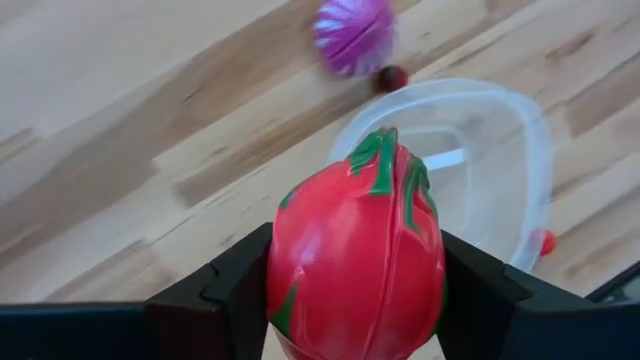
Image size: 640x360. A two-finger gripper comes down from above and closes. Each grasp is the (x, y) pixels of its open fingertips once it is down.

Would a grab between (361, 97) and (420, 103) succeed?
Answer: No

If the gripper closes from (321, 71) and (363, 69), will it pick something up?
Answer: No

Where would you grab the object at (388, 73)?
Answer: [[357, 74], [426, 81]]

